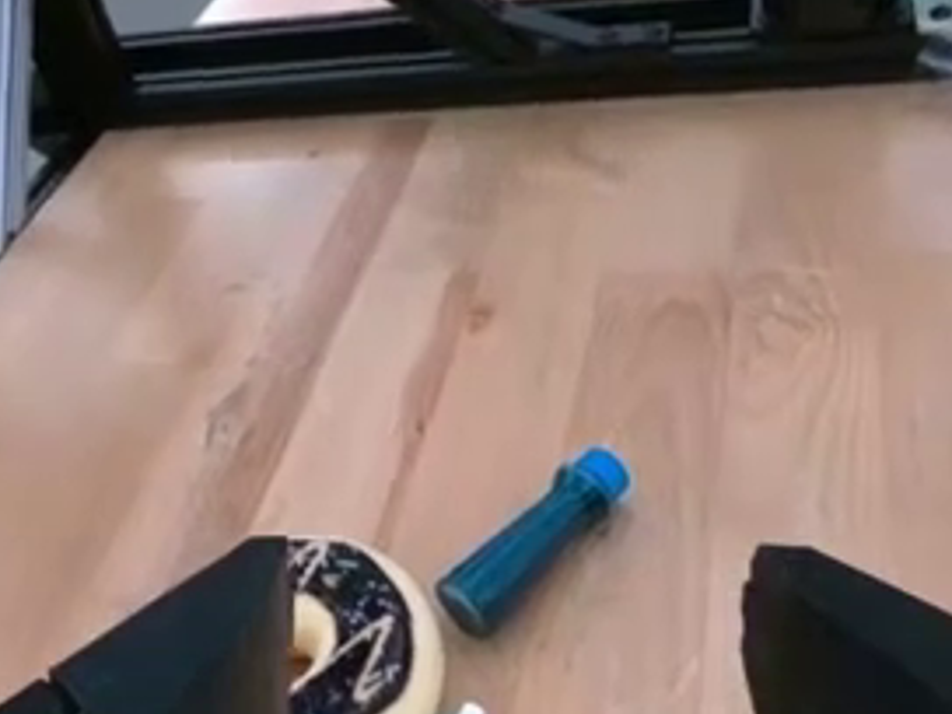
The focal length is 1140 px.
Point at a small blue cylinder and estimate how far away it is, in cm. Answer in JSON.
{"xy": [481, 593], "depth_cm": 29.8}
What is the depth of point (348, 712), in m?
0.265
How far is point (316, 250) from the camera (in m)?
0.466
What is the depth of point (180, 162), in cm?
54.9
